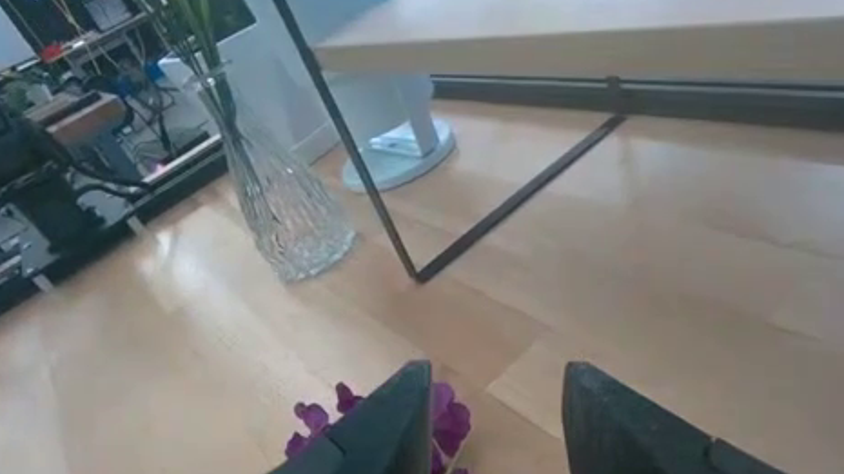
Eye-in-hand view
hand lateral shift for the vase - 11.4 centimetres to the left
forward reach from the gripper tips to the vase - 30.7 centimetres
